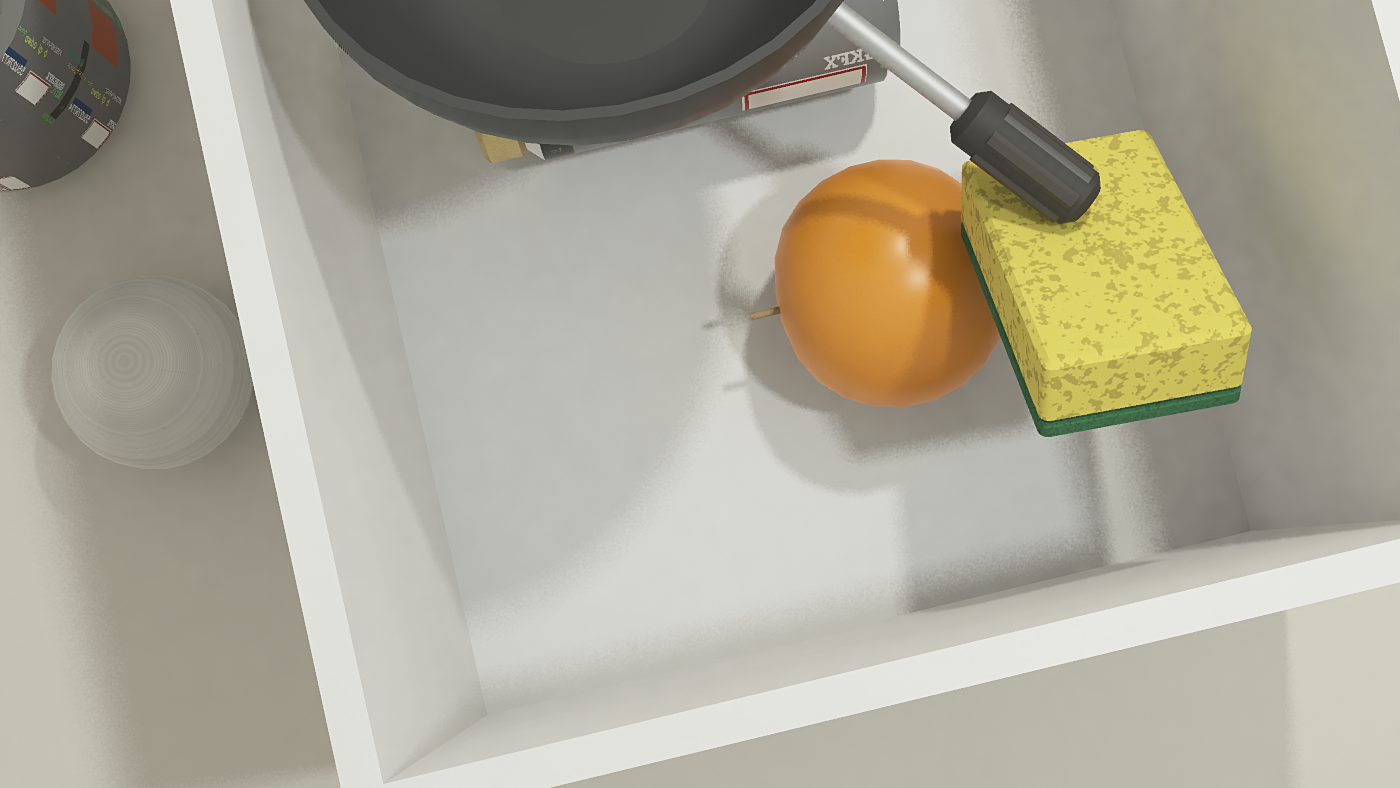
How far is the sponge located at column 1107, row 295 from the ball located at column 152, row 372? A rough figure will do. 31 centimeters
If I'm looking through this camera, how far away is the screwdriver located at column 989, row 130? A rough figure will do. 54 centimeters
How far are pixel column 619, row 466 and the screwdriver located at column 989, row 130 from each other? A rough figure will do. 20 centimeters
